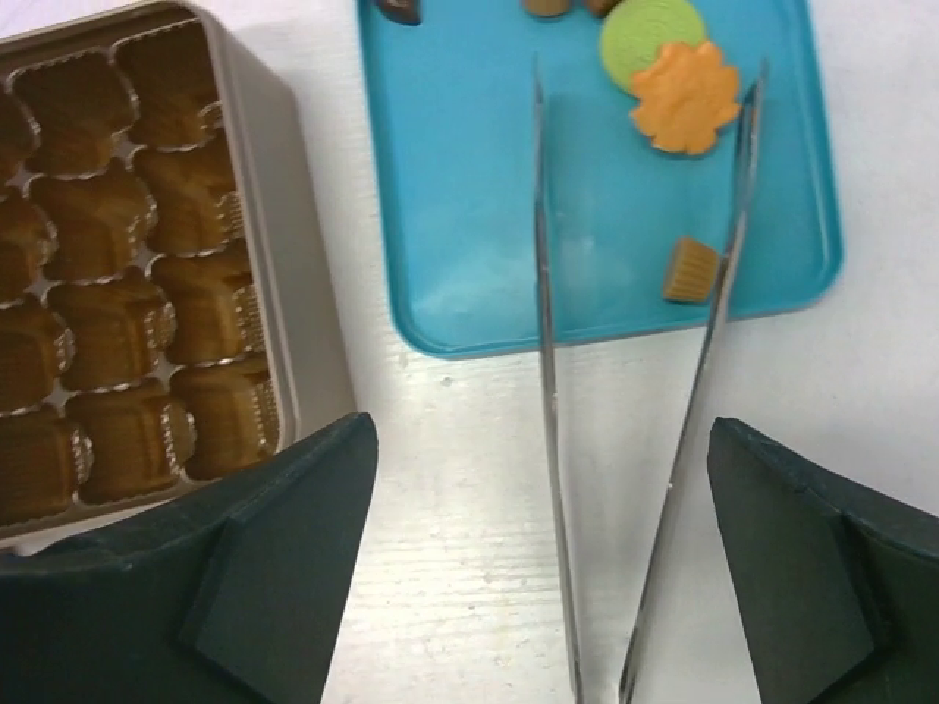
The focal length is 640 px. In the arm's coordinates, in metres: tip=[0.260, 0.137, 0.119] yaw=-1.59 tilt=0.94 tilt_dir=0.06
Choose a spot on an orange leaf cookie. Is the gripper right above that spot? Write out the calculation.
Orange leaf cookie: at (684, 88)
Where the gripper would land: (572, 411)
Error right in the picture ≈ 0.045 m
Error up in the picture ≈ 0.127 m
Picture right, in the arm's axes = (cos(yaw), sin(yaw)) = (cos(-1.59), sin(-1.59)) = (-0.019, -1.000)
Picture up, in the arm's axes = (-sin(yaw), cos(yaw)) = (1.000, -0.019)
Move = error right × picture right + error up × picture up = 0.045 × (-0.019, -1.000) + 0.127 × (1.000, -0.019) = (0.126, -0.047) m
New position = tip + move = (0.260, 0.137) + (0.126, -0.047) = (0.386, 0.090) m
Distance to move = √(0.126² + (-0.047)²) = 0.134 m
Lined up (within 0.02 m)? 0.134 ≥ 0.02, so no
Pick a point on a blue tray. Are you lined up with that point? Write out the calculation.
Blue tray: at (633, 197)
Where the gripper would land: (572, 411)
Error right in the picture ≈ 0.025 m
Error up in the picture ≈ 0.091 m
Picture right, in the arm's axes = (cos(yaw), sin(yaw)) = (cos(-1.59), sin(-1.59)) = (-0.019, -1.000)
Picture up, in the arm's axes = (-sin(yaw), cos(yaw)) = (1.000, -0.019)
Move = error right × picture right + error up × picture up = 0.025 × (-0.019, -1.000) + 0.091 × (1.000, -0.019) = (0.091, -0.027) m
New position = tip + move = (0.260, 0.137) + (0.091, -0.027) = (0.351, 0.110) m
Distance to move = √(0.091² + (-0.027)²) = 0.095 m
Lined up (within 0.02 m)? 0.095 ≥ 0.02, so no
